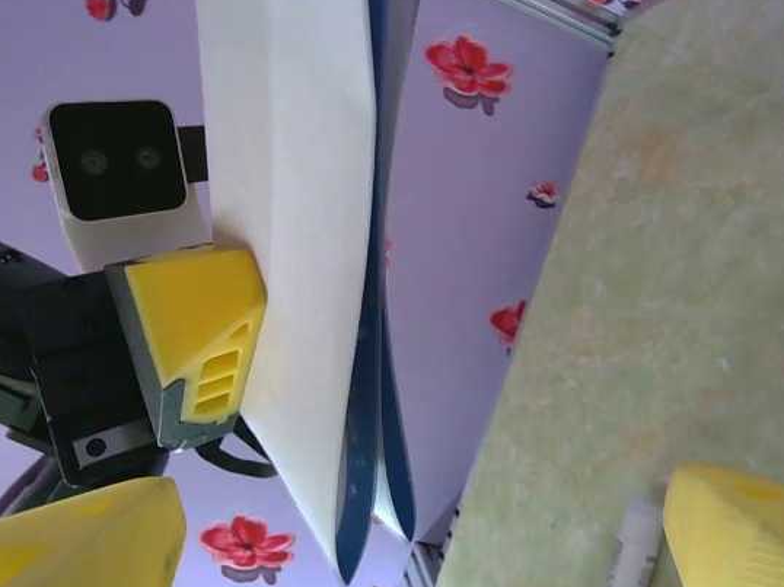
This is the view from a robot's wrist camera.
**Scanning the photo from right to left, which object comes up first: the letter at (292, 216) or the stick at (634, 567)?
[A] the letter
[B] the stick**
B

**If the gripper swept sideways toward the stick at (634, 567), which of its sides, left or right, would the gripper reach last, as seen from the camera?
[A] right
[B] left**
A

**Suppose you list the objects from nearest to farthest relative to the camera. Is the stick at (634, 567) listed later than the letter at (292, 216)?
[A] yes
[B] no**
A

**With a gradient filter shading the lower part of the frame, which of the letter at (292, 216) or the stick at (634, 567) receives heavier shading?
[A] the stick
[B] the letter**
A

